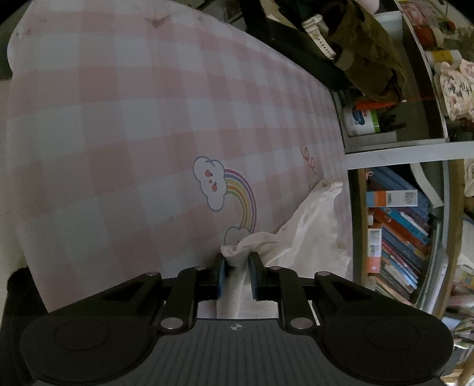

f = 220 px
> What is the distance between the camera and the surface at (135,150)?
121 mm
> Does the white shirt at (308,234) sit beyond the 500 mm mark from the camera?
no
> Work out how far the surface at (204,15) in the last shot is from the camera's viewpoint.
162 mm
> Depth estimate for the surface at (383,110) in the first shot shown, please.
550 mm
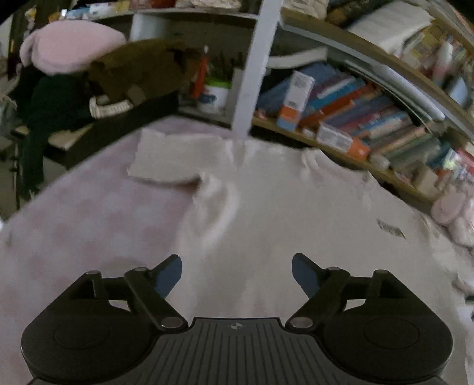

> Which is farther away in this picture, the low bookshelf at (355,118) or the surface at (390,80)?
the low bookshelf at (355,118)
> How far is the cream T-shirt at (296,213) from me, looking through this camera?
324 mm
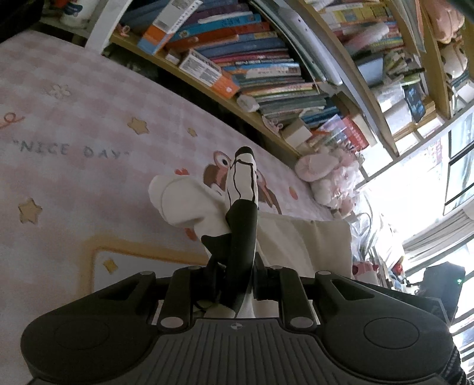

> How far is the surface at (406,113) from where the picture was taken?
485 mm
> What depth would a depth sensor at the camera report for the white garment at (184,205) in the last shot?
136 mm
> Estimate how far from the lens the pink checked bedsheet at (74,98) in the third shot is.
222 mm
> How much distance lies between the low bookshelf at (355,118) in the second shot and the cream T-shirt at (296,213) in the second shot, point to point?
375 mm
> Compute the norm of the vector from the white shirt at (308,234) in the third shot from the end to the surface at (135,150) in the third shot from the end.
236 mm
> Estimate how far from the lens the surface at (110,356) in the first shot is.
40 mm
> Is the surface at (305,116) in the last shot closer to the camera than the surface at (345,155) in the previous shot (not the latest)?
no
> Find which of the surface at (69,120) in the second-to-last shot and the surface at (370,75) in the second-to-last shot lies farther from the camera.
the surface at (370,75) in the second-to-last shot
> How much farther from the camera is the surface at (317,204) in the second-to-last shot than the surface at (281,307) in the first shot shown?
288 mm
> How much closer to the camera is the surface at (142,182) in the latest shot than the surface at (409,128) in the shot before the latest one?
216 mm
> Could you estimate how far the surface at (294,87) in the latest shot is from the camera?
527 mm
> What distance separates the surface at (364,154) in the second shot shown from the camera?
498 mm
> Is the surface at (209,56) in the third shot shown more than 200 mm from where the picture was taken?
yes
